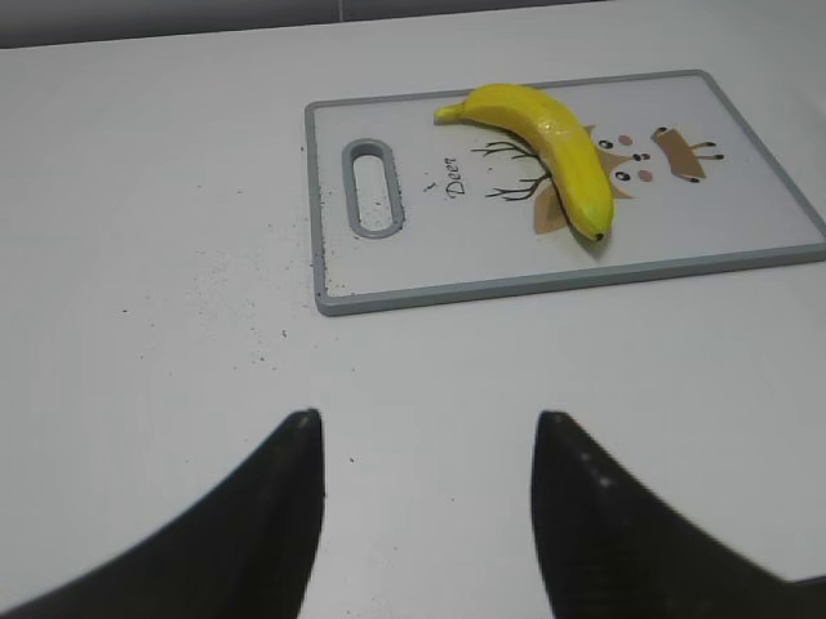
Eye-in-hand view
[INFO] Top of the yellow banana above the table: 3.7 cm
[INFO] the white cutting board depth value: 46.5 cm
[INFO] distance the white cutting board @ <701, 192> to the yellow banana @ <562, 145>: 10.9 cm
